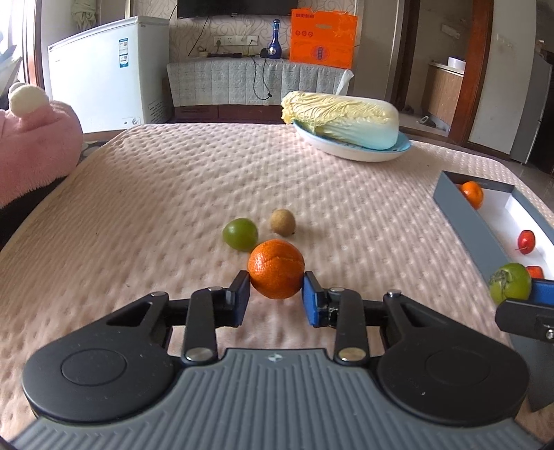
Would an on-camera flash light the orange @ <276, 263> more strongly than the cabbage?

Yes

If this photo were mirrored by mistake, on which side of the cabbage would the orange @ <276, 263> appear, right or left?

Right

Assuming the lens faces south, is the orange @ <276, 263> east or west of the cabbage?

East

If a depth map placed the orange @ <276, 263> at the distance where the cabbage really is, would the mapped distance for the orange @ <276, 263> be too high or too low?

Too high

